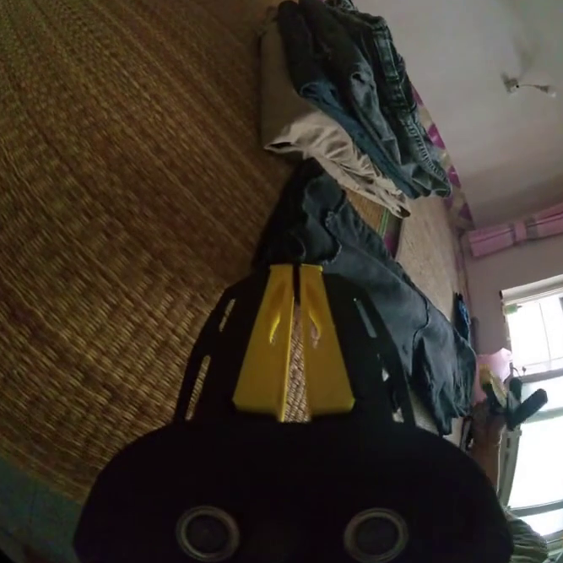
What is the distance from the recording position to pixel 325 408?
6.3 centimetres

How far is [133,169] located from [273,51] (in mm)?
297

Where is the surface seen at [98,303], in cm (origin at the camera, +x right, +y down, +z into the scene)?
(-11.8, 1.6, 12.9)

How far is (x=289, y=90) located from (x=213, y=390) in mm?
327

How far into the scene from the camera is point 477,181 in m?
1.77

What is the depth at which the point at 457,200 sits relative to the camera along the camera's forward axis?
1998 mm

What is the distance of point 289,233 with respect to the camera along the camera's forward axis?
9.44 inches

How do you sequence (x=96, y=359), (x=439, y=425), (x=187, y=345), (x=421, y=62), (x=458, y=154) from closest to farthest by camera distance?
(x=96, y=359)
(x=187, y=345)
(x=439, y=425)
(x=421, y=62)
(x=458, y=154)

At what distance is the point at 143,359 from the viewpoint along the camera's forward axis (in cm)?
14.1

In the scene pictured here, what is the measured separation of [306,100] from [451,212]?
8.613 feet

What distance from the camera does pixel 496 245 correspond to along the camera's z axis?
5.849 feet

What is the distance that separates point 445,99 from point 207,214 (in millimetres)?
2351

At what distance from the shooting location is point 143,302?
0.15 m

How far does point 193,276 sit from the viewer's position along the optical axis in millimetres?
181

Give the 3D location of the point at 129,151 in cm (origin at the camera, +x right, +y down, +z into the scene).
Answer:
(-12.6, -10.2, 15.5)

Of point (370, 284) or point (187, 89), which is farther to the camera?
point (370, 284)

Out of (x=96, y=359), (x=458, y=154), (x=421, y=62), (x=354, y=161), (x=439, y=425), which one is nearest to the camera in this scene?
(x=96, y=359)

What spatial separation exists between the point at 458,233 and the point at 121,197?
2.94 m

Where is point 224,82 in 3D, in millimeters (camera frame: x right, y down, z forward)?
(-79, -254, 239)

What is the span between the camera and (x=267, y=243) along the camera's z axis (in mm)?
236

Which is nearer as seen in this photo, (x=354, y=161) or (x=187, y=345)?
(x=187, y=345)

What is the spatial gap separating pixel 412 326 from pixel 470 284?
2.12m

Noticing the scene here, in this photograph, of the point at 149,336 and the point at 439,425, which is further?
the point at 439,425
